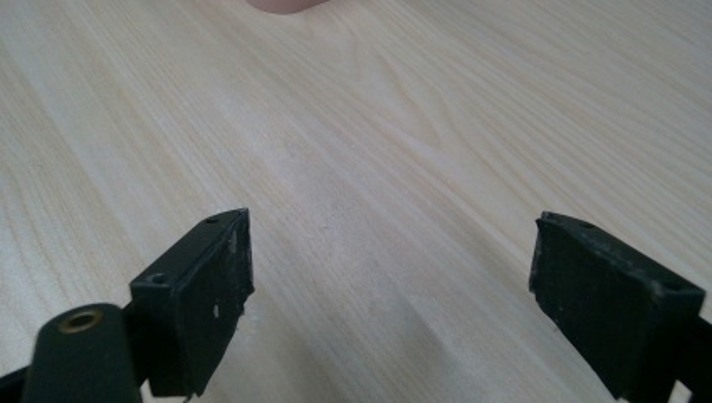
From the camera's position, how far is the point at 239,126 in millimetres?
161

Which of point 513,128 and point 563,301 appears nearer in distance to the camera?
point 563,301

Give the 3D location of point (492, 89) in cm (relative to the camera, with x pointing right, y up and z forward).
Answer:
(7.4, 6.0, 19.7)

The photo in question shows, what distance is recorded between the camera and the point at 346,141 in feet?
0.543

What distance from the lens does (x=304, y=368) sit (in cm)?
11.9

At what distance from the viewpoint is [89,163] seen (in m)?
0.142

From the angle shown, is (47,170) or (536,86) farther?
(536,86)

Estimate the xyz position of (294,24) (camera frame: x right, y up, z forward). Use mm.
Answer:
(-33, 96, 197)

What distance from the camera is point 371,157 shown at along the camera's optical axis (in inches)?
6.44

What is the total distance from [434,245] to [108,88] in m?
0.156

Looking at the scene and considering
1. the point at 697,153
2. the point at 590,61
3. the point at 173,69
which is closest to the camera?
the point at 173,69

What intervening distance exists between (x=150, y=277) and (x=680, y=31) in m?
0.352

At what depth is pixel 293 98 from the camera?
0.567 feet

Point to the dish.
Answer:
[287, 5]

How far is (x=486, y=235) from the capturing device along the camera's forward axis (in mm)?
153

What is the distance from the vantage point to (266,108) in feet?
0.550

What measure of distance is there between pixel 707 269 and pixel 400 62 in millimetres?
172

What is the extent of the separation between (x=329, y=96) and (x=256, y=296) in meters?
0.100
